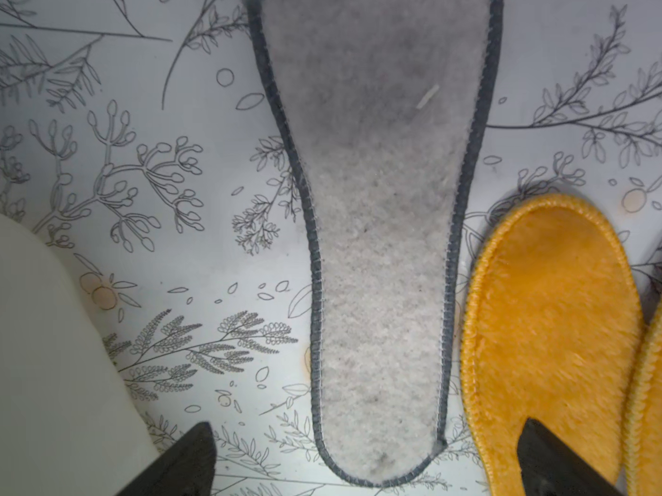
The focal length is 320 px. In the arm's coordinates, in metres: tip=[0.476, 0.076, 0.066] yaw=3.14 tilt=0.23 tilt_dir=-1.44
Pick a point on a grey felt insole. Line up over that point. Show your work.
Grey felt insole: at (373, 37)
Going straight down, the gripper lands at: (367, 354)
Gap right in the picture ≈ 0.002 m
Gap up in the picture ≈ 0.115 m
Picture right, in the arm's axes = (cos(yaw), sin(yaw)) = (cos(3.14), sin(3.14)) = (-1.000, 0.002)
Picture up, in the arm's axes = (-sin(yaw), cos(yaw)) = (-0.002, -1.000)
Move = gap right × picture right + gap up × picture up = 0.002 × (-1.000, 0.002) + 0.115 × (-0.002, -1.000) = (-0.002, -0.115) m
Goal = tip + move = (0.476, 0.076) + (-0.002, -0.115) = (0.474, -0.039) m
Distance to move = √((-0.002)² + (-0.115)²) = 0.115 m
Lined up already (within 0.02 m)? 0.115 ≥ 0.02, so no
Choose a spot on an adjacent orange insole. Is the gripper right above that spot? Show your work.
Adjacent orange insole: at (553, 327)
Going straight down, the gripper lands at: (367, 354)
Gap right in the picture ≈ 0.075 m
Gap up in the picture ≈ 0.017 m
Picture right, in the arm's axes = (cos(yaw), sin(yaw)) = (cos(3.14), sin(3.14)) = (-1.000, 0.002)
Picture up, in the arm's axes = (-sin(yaw), cos(yaw)) = (-0.002, -1.000)
Move = gap right × picture right + gap up × picture up = 0.075 × (-1.000, 0.002) + 0.017 × (-0.002, -1.000) = (-0.075, -0.017) m
Goal = tip + move = (0.476, 0.076) + (-0.075, -0.017) = (0.401, 0.059) m
Distance to move = √((-0.075)² + (-0.017)²) = 0.077 m
Lined up (within 0.02 m)? 0.077 ≥ 0.02, so no
